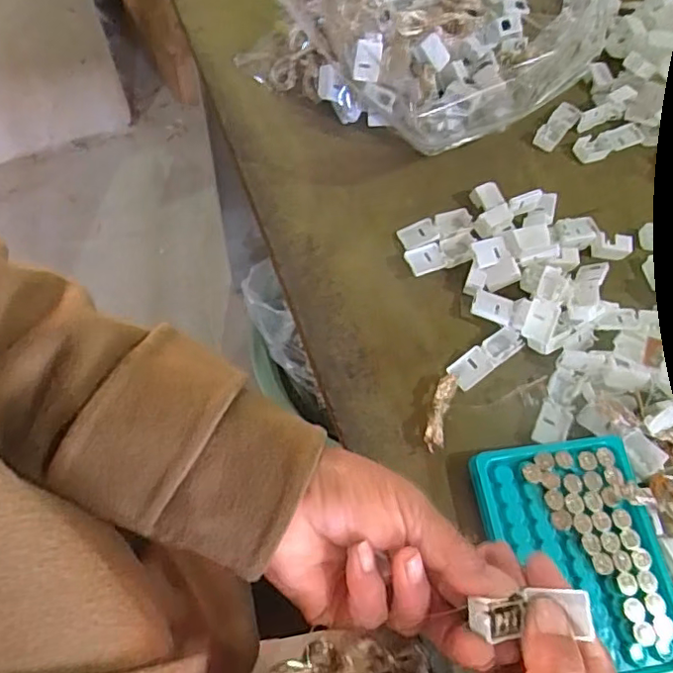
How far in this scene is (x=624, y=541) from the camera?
324 millimetres

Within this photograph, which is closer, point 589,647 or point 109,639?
point 109,639

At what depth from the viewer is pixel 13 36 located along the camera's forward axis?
100.1cm

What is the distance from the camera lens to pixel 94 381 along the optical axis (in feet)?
0.844

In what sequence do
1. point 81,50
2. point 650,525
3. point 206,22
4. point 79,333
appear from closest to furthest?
point 79,333 → point 650,525 → point 206,22 → point 81,50

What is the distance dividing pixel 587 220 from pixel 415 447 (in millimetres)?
224

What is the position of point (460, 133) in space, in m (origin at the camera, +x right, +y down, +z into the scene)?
(0.083, -0.137, 0.386)

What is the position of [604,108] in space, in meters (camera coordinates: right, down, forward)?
(0.219, -0.186, 0.469)

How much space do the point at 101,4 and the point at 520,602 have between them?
1459mm

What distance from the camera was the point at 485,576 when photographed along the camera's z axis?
9.68 inches

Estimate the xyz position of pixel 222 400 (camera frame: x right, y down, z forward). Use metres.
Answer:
(-0.053, 0.029, 0.264)

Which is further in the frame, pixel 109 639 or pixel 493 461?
pixel 493 461

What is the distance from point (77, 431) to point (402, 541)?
0.481 feet

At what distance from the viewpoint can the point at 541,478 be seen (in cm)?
33.8

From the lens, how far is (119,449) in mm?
245

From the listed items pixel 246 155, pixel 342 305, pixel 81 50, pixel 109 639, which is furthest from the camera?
pixel 81 50

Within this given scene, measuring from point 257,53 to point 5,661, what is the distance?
1.425 feet

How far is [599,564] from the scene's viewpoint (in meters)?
0.319

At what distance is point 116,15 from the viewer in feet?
4.274

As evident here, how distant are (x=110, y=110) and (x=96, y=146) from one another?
97mm

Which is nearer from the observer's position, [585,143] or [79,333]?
[79,333]

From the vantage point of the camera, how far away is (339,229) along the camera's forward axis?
415mm

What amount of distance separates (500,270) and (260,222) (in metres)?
0.172
